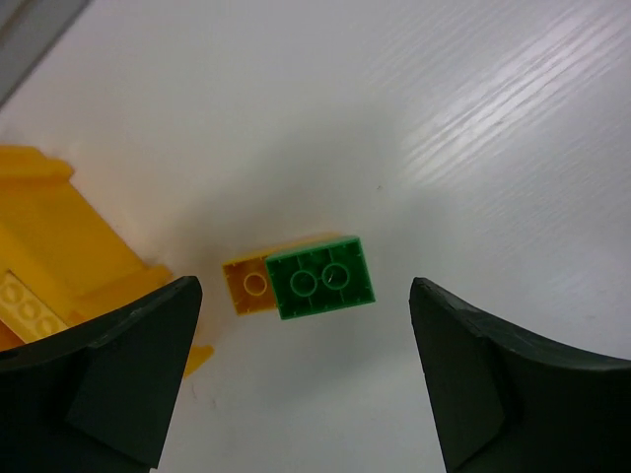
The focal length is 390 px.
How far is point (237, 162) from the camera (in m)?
0.219
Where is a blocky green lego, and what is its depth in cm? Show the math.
Location: (322, 276)
Opposite edges: (273, 289), (365, 267)
Span in the image = sqrt((365 - 273)^2 + (289 - 267)^2) = 95 px
True span ≈ 4.6 cm
Depth = focal length * true span / span in the image = 390 * 4.6 / 95 = 18.9 cm
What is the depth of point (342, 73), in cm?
20.0
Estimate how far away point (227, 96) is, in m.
0.212
